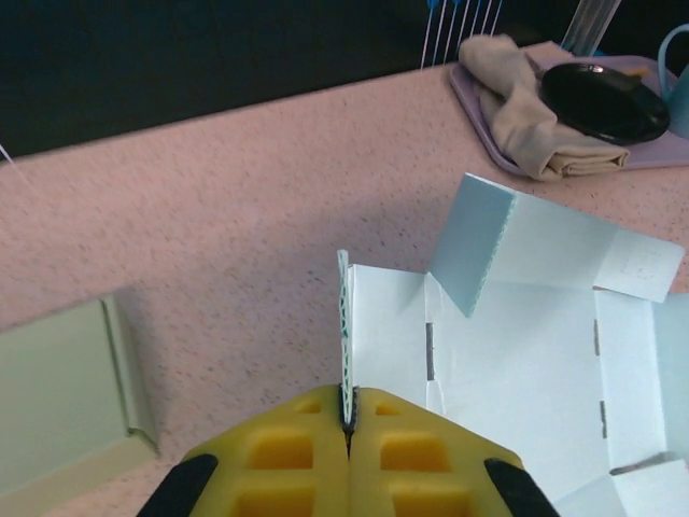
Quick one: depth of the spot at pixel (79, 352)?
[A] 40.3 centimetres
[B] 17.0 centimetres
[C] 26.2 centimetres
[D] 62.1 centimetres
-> [C]
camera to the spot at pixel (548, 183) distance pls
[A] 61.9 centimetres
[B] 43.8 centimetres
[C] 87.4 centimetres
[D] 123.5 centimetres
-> [B]
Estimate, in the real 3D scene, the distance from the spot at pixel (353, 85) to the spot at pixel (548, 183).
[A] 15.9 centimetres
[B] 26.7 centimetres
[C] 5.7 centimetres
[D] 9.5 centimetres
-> [B]
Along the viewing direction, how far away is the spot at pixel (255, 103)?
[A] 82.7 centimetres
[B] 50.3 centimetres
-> [B]
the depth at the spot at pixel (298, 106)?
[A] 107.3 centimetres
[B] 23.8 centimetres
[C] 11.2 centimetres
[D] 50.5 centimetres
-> [D]
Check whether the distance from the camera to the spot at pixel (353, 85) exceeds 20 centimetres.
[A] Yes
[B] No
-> [A]
